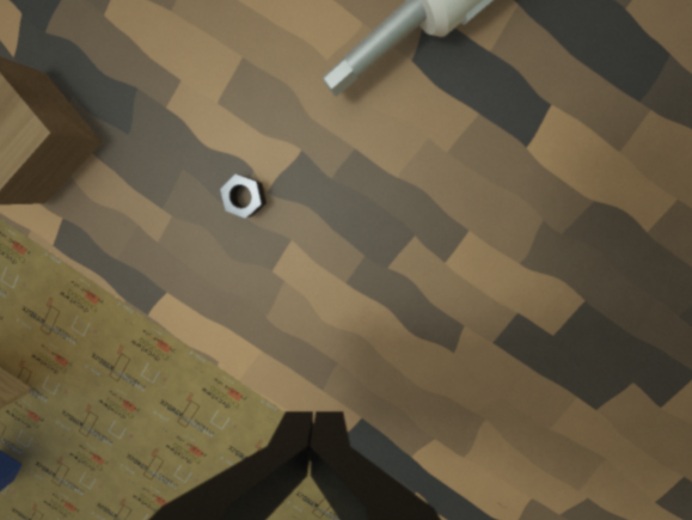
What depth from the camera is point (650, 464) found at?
6.16 inches

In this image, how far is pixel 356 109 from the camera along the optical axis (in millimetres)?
141

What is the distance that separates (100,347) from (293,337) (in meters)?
1.460

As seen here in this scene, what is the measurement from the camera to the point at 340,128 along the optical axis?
14.3 centimetres

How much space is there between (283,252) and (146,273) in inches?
2.80

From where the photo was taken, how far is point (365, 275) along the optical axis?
153 millimetres

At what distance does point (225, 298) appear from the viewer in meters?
0.163

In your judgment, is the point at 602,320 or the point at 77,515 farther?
the point at 77,515

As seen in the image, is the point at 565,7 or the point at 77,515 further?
the point at 77,515

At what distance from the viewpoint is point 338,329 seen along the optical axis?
6.28 inches

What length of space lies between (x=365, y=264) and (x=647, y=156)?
0.117 m

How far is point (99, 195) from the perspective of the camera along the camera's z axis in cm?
15.9

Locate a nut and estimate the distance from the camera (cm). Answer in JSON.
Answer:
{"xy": [232, 199], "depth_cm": 14.8}

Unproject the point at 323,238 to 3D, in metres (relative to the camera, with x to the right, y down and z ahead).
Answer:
(-0.011, -0.010, 0.152)

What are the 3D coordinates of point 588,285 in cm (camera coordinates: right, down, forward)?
(10.2, 1.1, 14.4)

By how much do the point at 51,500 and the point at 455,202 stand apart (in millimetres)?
2162

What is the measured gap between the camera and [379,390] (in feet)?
0.536

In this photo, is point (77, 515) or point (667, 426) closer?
point (667, 426)

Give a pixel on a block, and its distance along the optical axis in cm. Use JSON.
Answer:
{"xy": [16, 133], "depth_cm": 13.1}
